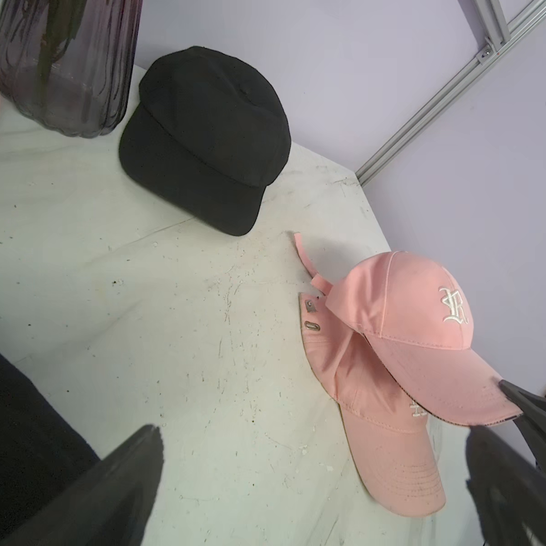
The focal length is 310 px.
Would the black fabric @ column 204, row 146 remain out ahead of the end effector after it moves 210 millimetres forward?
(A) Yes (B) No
(A)
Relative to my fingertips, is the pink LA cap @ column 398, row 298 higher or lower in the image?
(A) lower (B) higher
(B)
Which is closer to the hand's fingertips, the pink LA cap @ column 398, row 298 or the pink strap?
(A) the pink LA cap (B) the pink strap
(A)
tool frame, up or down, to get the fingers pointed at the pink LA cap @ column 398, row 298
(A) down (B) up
(A)
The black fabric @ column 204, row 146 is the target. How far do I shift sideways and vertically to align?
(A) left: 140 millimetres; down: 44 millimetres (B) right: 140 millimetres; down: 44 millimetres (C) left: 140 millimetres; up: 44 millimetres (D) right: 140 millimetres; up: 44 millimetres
(C)
